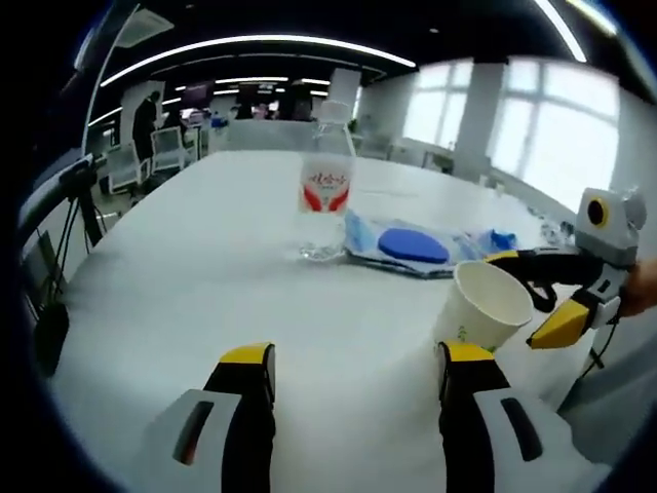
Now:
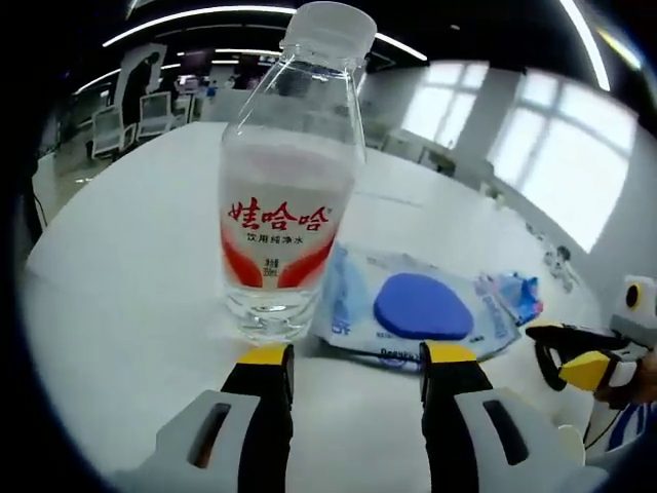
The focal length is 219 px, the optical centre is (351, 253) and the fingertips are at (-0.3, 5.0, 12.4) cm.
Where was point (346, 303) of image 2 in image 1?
[360, 240]
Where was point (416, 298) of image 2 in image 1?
[406, 240]
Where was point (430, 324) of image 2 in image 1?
[416, 252]
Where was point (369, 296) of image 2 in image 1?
[374, 237]
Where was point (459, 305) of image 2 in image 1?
[438, 246]
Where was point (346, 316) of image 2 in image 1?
[360, 246]
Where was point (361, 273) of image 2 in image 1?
[368, 227]
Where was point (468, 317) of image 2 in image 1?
[445, 252]
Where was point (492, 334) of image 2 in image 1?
[464, 260]
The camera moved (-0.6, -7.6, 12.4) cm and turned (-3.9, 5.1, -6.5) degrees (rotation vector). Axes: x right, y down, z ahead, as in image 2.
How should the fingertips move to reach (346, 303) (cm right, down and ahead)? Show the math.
In image 1: (360, 240)
Lens distortion: small
With the camera's turn undone = (360, 240) rotated by (3.9, -5.1, 6.5) degrees = (343, 225)
Shift in y = 225 - 303 = -78 px
Pixels from centre = 225 - 253 = -28 px
Depth = (focal length · move down - pixels from centre · move ahead) / shift = (219 · (-7.6) - (-28) · 12.4) / (-78) = (-1664.4 - (-347.2)) / (-78) = -1317.2 / (-78) = 16.9 cm
Right of the camera = (x - centre x) · depth / focal length = (346 - 351) · 16.9 / 219 = -0.4 cm
Down from the camera = (y - centre y) · depth / focal length = (303 - 253) · 16.9 / 219 = 3.9 cm
Offset = (right, down, depth) - fingertips = (-0.4, 3.9, 16.9) - (-0.3, 5.0, 12.4) = (-0.1, -1.1, 4.5) cm
Between the fingers? no
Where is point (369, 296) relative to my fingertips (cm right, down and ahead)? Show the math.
In image 1: (374, 237)
Lens distortion: small
With the camera's turn undone = (374, 237) rotated by (3.9, -5.1, 6.5) degrees = (357, 224)
Shift in y = 224 - 296 = -72 px
Pixels from centre = 224 - 253 = -29 px
Depth = (focal length · move down - pixels from centre · move ahead) / shift = (219 · (-7.6) - (-29) · 12.4) / (-72) = (-1664.4 - (-359.6)) / (-72) = -1304.8 / (-72) = 18.1 cm
Right of the camera = (x - centre x) · depth / focal length = (369 - 351) · 18.1 / 219 = 1.5 cm
Down from the camera = (y - centre y) · depth / focal length = (296 - 253) · 18.1 / 219 = 3.6 cm
Offset = (right, down, depth) - fingertips = (1.5, 3.6, 18.1) - (-0.3, 5.0, 12.4) = (1.8, -1.4, 5.7) cm
Between the fingers? no
